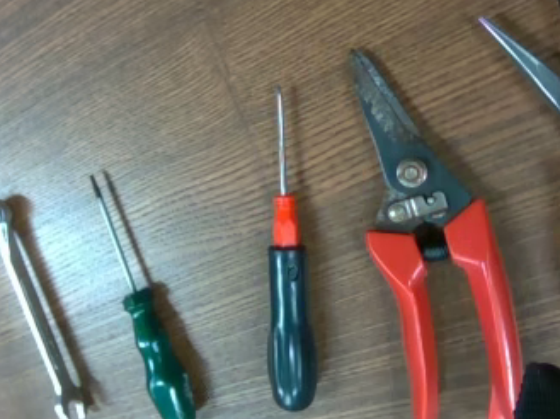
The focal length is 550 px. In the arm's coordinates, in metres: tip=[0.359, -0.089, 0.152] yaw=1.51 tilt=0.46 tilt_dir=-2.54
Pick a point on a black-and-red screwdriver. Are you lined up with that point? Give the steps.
Black-and-red screwdriver: pixel (291, 315)
Going straight down, the gripper lands at: (354, 235)
Error right in the picture ≈ -0.025 m
Error up in the picture ≈ -0.035 m
Picture right, in the arm's axes = (cos(yaw), sin(yaw)) = (cos(1.51), sin(1.51)) = (0.061, 0.998)
Picture up, in the arm's axes = (-sin(yaw), cos(yaw)) = (-0.998, 0.061)
Move = error right × picture right + error up × picture up = -0.025 × (0.061, 0.998) + (-0.035) × (-0.998, 0.061) = (0.033, -0.027) m
Goal = tip + move = (0.359, -0.089) + (0.033, -0.027) = (0.392, -0.116) m
Distance to move = √(0.033² + (-0.027)²) = 0.043 m
Lined up (within 0.02 m)? 0.043 ≥ 0.02, so no
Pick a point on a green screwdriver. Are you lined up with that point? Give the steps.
Green screwdriver: pixel (157, 356)
Going straight down, the gripper lands at: (354, 235)
Error right in the picture ≈ -0.094 m
Error up in the picture ≈ -0.064 m
Picture right, in the arm's axes = (cos(yaw), sin(yaw)) = (cos(1.51), sin(1.51)) = (0.061, 0.998)
Picture up, in the arm's axes = (-sin(yaw), cos(yaw)) = (-0.998, 0.061)
Move = error right × picture right + error up × picture up = -0.094 × (0.061, 0.998) + (-0.064) × (-0.998, 0.061) = (0.058, -0.098) m
Goal = tip + move = (0.359, -0.089) + (0.058, -0.098) = (0.417, -0.187) m
Distance to move = √(0.058² + (-0.098)²) = 0.114 m
Lined up (within 0.02 m)? 0.114 ≥ 0.02, so no
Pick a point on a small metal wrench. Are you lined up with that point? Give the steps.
Small metal wrench: pixel (31, 315)
Going straight down, the gripper lands at: (354, 235)
Error right in the picture ≈ -0.174 m
Error up in the picture ≈ -0.054 m
Picture right, in the arm's axes = (cos(yaw), sin(yaw)) = (cos(1.51), sin(1.51)) = (0.061, 0.998)
Picture up, in the arm's axes = (-sin(yaw), cos(yaw)) = (-0.998, 0.061)
Move = error right × picture right + error up × picture up = -0.174 × (0.061, 0.998) + (-0.054) × (-0.998, 0.061) = (0.043, -0.177) m
Goal = tip + move = (0.359, -0.089) + (0.043, -0.177) = (0.402, -0.266) m
Distance to move = √(0.043² + (-0.177)²) = 0.182 m
Lined up (within 0.02 m)? 0.182 ≥ 0.02, so no
